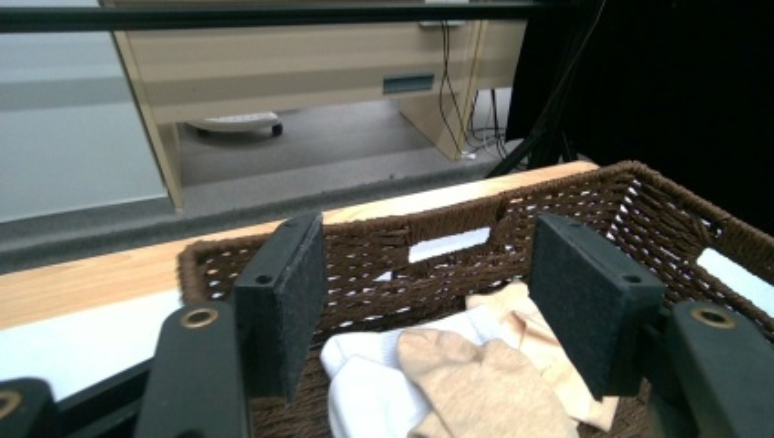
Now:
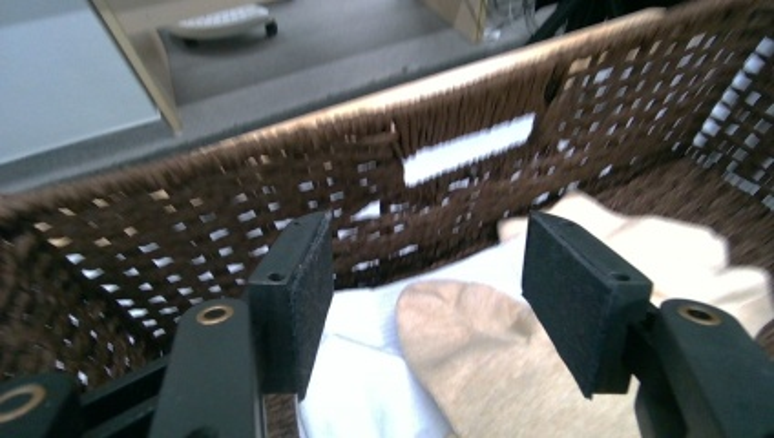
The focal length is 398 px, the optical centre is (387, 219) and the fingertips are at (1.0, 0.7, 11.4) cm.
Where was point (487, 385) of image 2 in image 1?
[454, 383]
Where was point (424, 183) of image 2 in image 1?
[420, 262]
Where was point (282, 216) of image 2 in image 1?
[333, 273]
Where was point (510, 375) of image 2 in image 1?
[468, 378]
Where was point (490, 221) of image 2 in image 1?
[460, 295]
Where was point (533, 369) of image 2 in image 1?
[482, 377]
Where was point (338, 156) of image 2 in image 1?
[373, 240]
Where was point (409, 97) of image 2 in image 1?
[417, 210]
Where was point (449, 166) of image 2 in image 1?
[437, 253]
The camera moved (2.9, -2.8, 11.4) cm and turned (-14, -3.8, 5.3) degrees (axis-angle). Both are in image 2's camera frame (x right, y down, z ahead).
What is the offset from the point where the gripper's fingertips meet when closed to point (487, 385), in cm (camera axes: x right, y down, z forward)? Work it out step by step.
In image 1: (454, 383)
Lens distortion: small
Corrected for the turn = (454, 383) rotated by (14, 3.8, -5.3) degrees = (486, 272)
Disparity in y = 272 - 385 = -113 px
Pixels from centre = 272 - 219 = 53 px
Depth = (focal length * move down - pixels from centre * move ahead) / disparity = (398 * (-2.8) - 53 * 11.4) / (-113) = (-1114.4 - 604.2) / (-113) = -1718.6 / (-113) = 15.2 cm
Right of the camera = (x - centre x) * depth / focal length = (487 - 387) * 15.2 / 398 = 3.8 cm
Down from the camera = (y - centre y) * depth / focal length = (385 - 219) * 15.2 / 398 = 6.3 cm
From the fingertips = (right, down, depth) - fingertips = (3.8, 6.3, 15.2) - (1.0, 0.7, 11.4) = (2.8, 5.6, 3.8) cm
Between the fingers? no
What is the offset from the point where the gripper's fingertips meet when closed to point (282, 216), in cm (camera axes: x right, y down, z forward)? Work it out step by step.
In image 1: (333, 273)
Lens distortion: small
Corrected for the turn = (333, 273) rotated by (14, 3.8, -5.3) degrees = (361, 179)
Disparity in x = 361 - 282 = 79 px
Pixels from centre = 361 - 387 = -26 px
Depth = (focal length * move right - pixels from centre * move ahead) / disparity = (398 * 2.9 - (-26) * 11.4) / 79 = (1154.2 - (-296.4)) / 79 = 1450.6 / 79 = 18.4 cm
Right of the camera = (x - centre x) * depth / focal length = (282 - 387) * 18.4 / 398 = -4.9 cm
Down from the camera = (y - centre y) * depth / focal length = (216 - 219) * 18.4 / 398 = -0.1 cm
From the fingertips = (right, down, depth) - fingertips = (-4.9, -0.1, 18.4) - (1.0, 0.7, 11.4) = (-5.9, -0.8, 7.0) cm
Between the fingers? no
